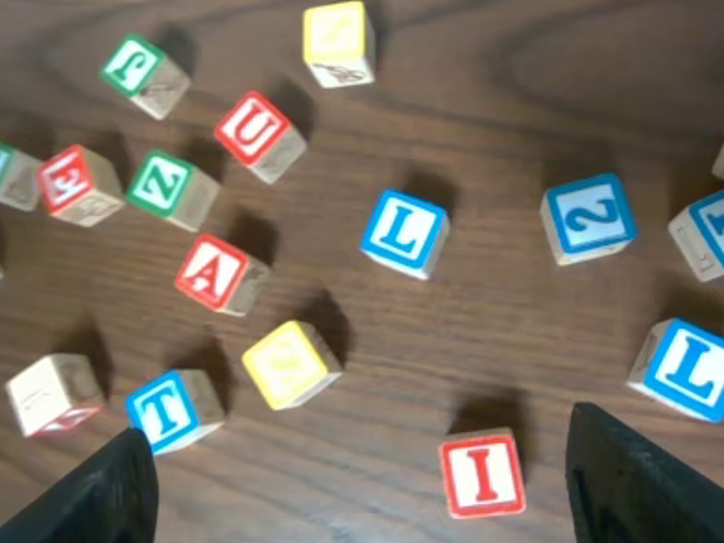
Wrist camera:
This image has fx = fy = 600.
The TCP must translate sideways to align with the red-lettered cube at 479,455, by 2.1 inches right.
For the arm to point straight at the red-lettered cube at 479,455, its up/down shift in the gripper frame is 4.1 inches down.
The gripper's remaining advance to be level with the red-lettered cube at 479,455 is 4.5 inches.
